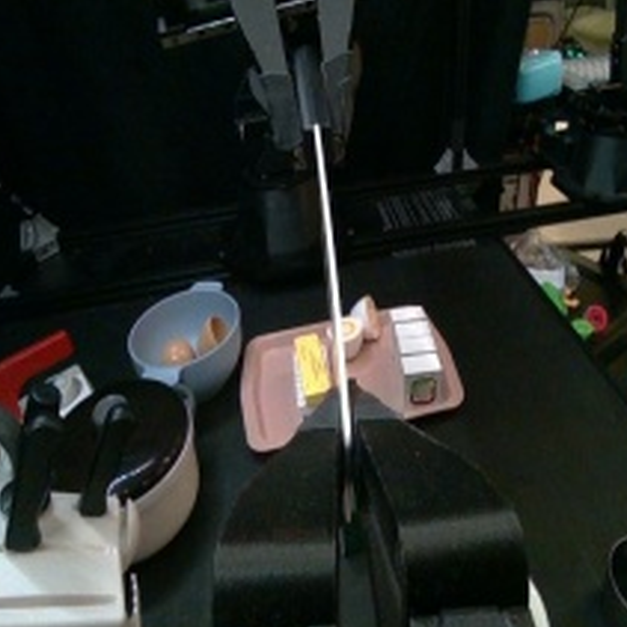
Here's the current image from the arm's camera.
What's the as-the-crow-flies distance from pixel <551, 164> to pixel <239, 1> (cm)? Spell it out.
Sixty-six centimetres.

what is distance of the blue bowl to the camera
[cm] Spell it out. If something is missing from the image, reply 'n/a'.
Fifty-six centimetres.

how far is pixel <22, 126> from pixel <283, 179> in real life
[cm] Spell it out.
Forty-five centimetres.

